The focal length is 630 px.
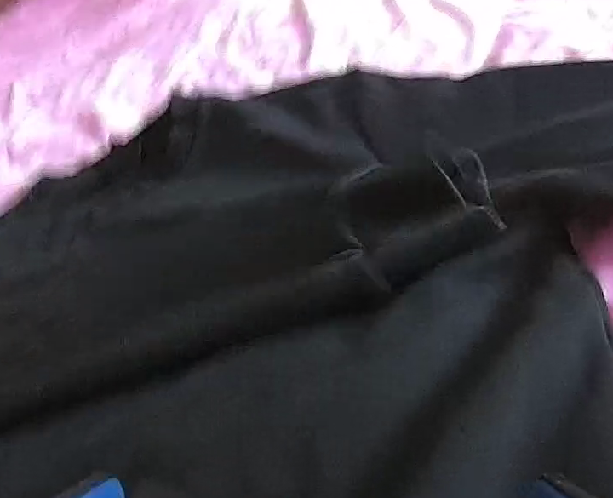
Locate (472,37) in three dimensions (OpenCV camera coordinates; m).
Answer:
(0.129, -0.169, 0.468)

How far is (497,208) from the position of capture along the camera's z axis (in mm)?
262

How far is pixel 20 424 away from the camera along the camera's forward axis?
0.903 ft

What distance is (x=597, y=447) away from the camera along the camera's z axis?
0.16 metres

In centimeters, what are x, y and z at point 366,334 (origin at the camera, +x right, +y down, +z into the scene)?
(2.2, 3.1, 22.7)

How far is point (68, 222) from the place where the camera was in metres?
0.45

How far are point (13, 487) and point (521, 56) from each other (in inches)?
15.83

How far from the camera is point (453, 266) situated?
0.24 meters

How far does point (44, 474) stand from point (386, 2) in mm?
535

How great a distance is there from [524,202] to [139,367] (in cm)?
18.0

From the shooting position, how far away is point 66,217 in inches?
18.08

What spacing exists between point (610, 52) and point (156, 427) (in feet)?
1.19

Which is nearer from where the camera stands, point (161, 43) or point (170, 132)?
point (170, 132)

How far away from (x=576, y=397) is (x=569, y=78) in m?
0.25

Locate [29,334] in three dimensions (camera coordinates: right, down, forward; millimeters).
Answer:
(-162, 46, 343)

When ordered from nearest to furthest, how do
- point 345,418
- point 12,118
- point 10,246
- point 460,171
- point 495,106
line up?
1. point 345,418
2. point 460,171
3. point 495,106
4. point 10,246
5. point 12,118

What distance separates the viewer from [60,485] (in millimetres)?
224

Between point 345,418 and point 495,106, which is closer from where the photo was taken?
point 345,418

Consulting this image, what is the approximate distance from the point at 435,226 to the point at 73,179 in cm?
35.3

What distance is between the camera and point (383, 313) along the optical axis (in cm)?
23.3

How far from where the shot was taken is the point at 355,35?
53.6 cm

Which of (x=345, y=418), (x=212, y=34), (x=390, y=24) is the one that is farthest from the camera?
(x=212, y=34)

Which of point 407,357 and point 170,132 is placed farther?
point 170,132
